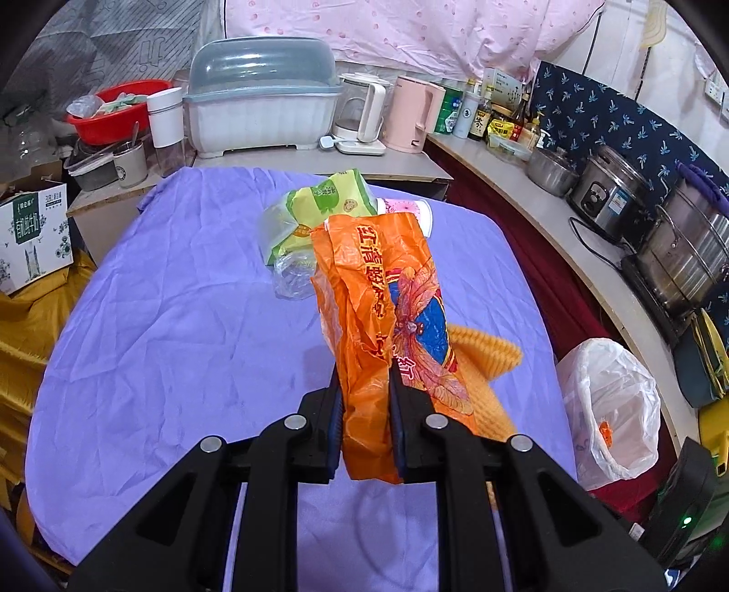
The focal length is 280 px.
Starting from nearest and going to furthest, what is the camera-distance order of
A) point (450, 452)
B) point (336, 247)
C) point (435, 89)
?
point (450, 452) < point (336, 247) < point (435, 89)

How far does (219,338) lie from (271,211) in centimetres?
14.6

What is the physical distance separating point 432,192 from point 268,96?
51.1cm

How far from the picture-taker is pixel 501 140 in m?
0.799

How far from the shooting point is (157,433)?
0.179 m

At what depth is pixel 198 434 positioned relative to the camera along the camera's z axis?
193 millimetres

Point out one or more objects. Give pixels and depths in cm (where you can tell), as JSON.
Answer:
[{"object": "dish box", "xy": [260, 96], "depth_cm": 48.2}, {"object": "cardboard box", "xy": [32, 237]}, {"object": "orange snack wrapper", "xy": [387, 310], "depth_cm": 12.2}, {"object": "rice cooker", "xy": [611, 196]}]

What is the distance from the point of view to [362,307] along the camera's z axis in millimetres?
118

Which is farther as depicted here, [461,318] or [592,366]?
[592,366]

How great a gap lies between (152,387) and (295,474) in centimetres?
23.6

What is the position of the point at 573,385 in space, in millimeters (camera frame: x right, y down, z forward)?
(290, 125, 298)

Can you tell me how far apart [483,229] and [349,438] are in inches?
20.69

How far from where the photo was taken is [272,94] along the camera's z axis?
0.488 metres

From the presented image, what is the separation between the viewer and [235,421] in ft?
0.692

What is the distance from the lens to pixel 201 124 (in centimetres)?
47.7

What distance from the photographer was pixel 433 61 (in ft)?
2.386

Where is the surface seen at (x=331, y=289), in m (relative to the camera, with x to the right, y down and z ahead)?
(-0.015, -0.003, 0.122)

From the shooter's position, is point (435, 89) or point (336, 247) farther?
point (435, 89)
